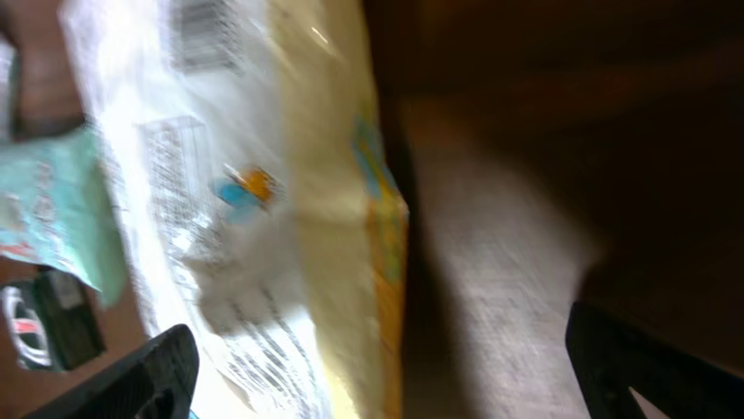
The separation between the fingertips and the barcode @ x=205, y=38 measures 8.9 cm.
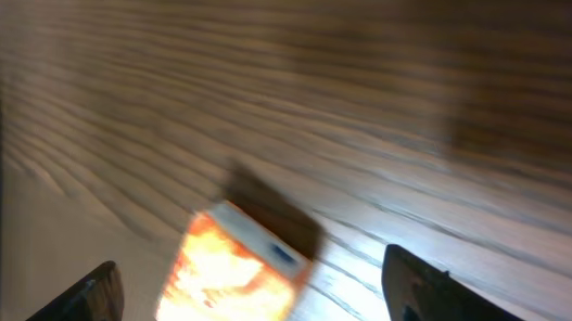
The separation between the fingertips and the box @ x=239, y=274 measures 5.2 cm.
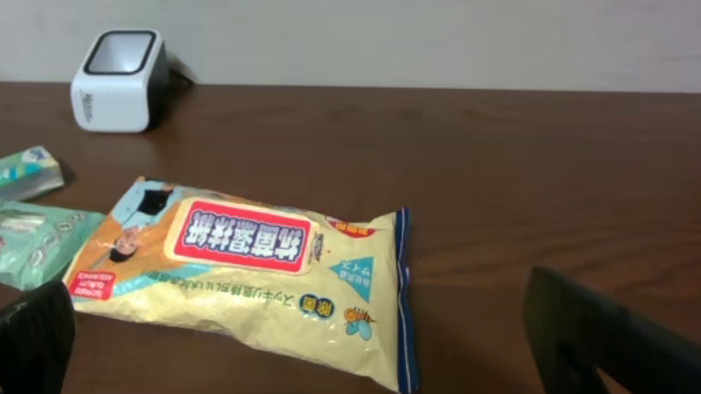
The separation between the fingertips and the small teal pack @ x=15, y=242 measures 28.6 cm.
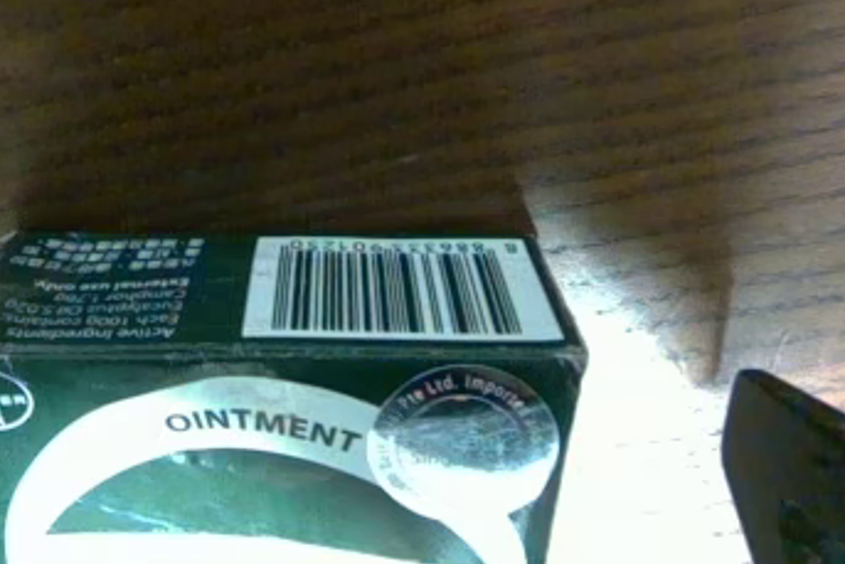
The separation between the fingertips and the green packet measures 2.3 cm.
